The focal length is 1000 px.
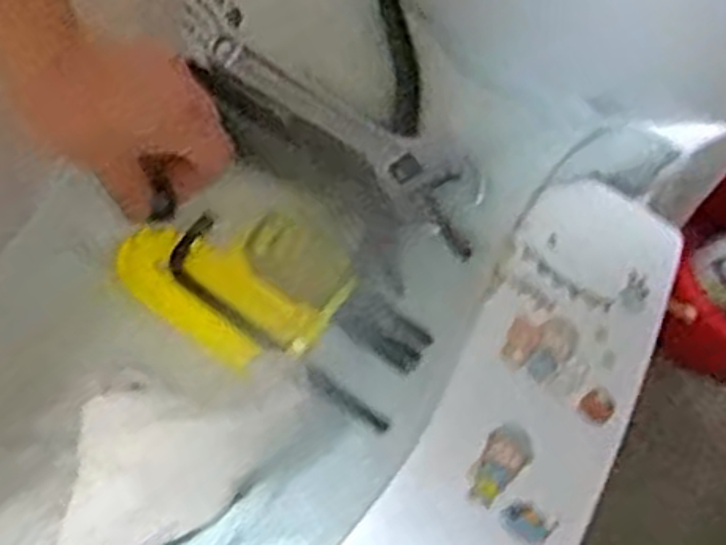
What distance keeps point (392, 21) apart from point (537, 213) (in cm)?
14.1

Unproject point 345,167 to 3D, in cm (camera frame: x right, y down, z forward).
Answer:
(-1.0, -5.8, 55.5)

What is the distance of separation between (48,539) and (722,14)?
0.49 metres

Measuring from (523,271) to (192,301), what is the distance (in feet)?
0.60

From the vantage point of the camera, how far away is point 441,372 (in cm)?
53.8

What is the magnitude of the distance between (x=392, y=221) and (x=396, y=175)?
0.084 ft

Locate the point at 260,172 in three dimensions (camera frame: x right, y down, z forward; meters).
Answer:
(-0.057, -0.056, 0.554)

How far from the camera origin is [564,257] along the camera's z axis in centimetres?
56.6

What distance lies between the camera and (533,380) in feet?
1.78

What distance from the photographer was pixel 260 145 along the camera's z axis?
0.56 m

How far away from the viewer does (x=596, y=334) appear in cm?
55.4

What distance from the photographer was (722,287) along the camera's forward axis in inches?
36.99

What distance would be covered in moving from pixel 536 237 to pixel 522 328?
0.06 metres

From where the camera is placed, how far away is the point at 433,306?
541mm

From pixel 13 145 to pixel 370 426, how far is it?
64.8 cm

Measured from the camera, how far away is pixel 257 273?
0.54 meters

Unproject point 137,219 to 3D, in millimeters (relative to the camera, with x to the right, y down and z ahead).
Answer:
(-124, -29, 546)

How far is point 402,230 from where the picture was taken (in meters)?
0.54
